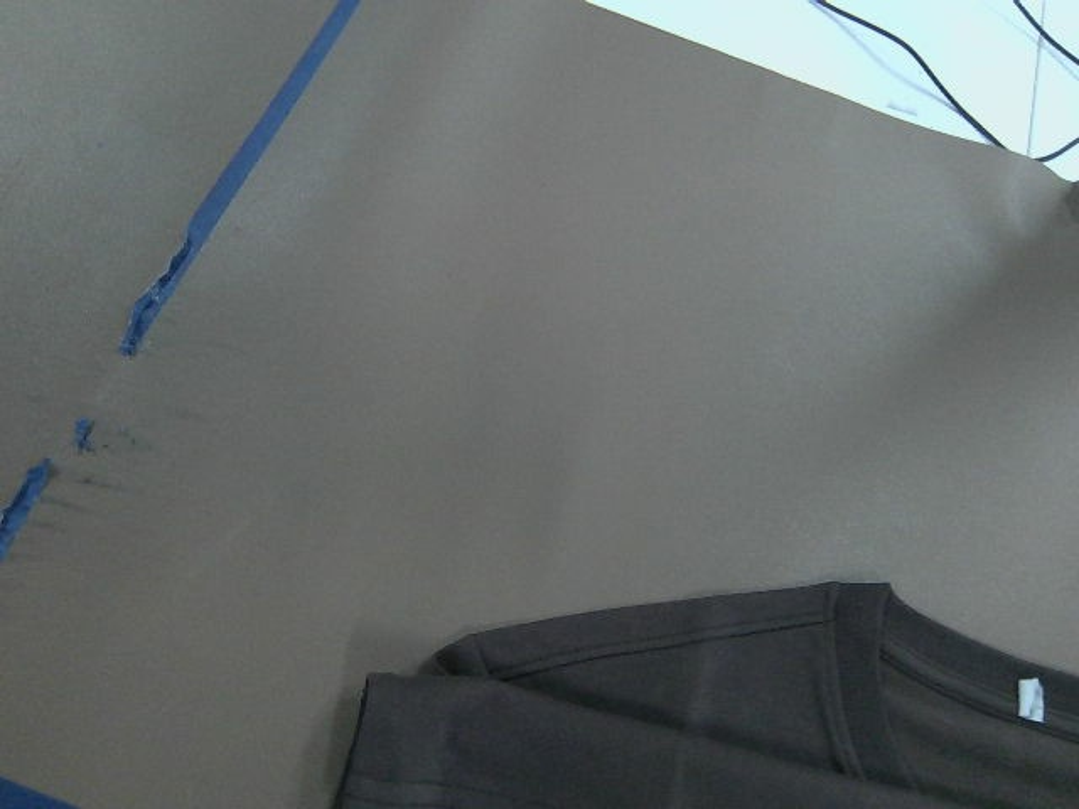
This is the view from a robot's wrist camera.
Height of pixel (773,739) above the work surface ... 0.0 cm.
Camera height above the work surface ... 28.4 cm.
